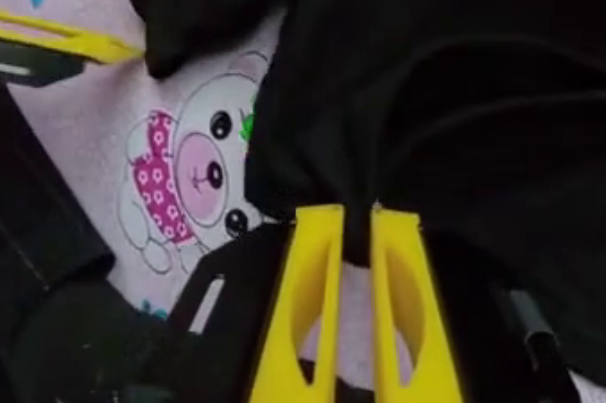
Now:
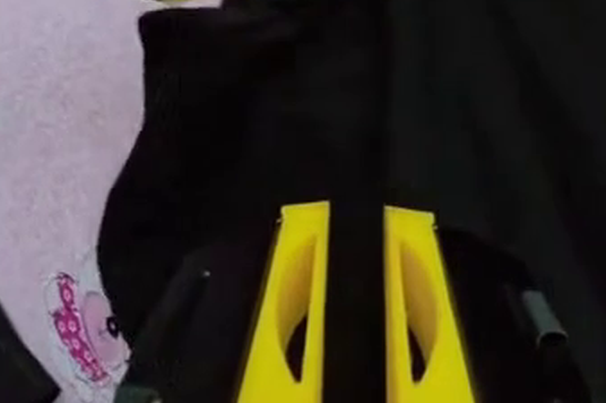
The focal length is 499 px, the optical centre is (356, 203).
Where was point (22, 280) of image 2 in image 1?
[97, 124]
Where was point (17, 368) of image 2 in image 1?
[74, 223]
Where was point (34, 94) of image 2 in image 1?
out of view
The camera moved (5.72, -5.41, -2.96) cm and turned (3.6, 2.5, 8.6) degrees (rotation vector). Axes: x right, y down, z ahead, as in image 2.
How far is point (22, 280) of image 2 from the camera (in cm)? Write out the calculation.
Same point in image 1: (97, 124)
Lens distortion: too large to triangulate
Depth ≈ 27.7 cm
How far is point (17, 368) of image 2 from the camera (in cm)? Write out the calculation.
Same point in image 1: (74, 223)
Lens distortion: too large to triangulate
Depth ≈ 26.0 cm
